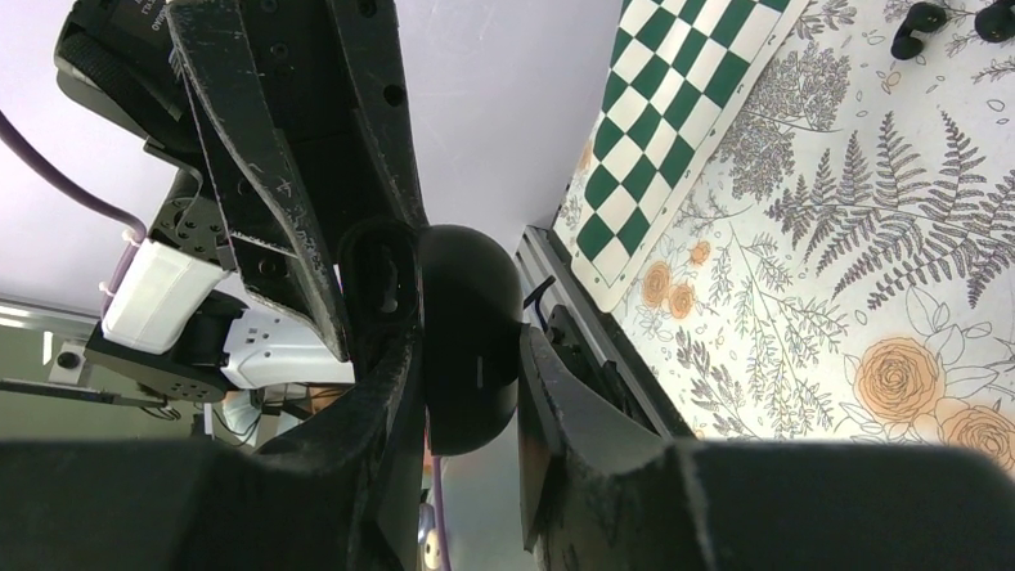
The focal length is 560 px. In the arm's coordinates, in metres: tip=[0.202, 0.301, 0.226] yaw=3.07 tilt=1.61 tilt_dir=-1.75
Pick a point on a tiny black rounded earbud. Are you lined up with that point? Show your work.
Tiny black rounded earbud: at (925, 17)
Spot straight below the gripper: (471, 336)
Gap right in the image ~ 0.091 m
Gap up in the image ~ 0.189 m
Image right, in the arm's axes = (cos(yaw), sin(yaw)) = (cos(3.07), sin(3.07)) = (-0.997, 0.072)
Image up, in the arm's axes = (-sin(yaw), cos(yaw)) = (-0.072, -0.997)
Move = gap right * image right + gap up * image up = 0.091 * (-0.997, 0.072) + 0.189 * (-0.072, -0.997) = (-0.104, -0.182) m
Target = tip + move = (0.202, 0.301) + (-0.104, -0.182) = (0.098, 0.119) m
Length of the move = sqrt((-0.104)**2 + (-0.182)**2) = 0.210 m
Lined up (within 0.02 m)? 0.210 >= 0.02, so no
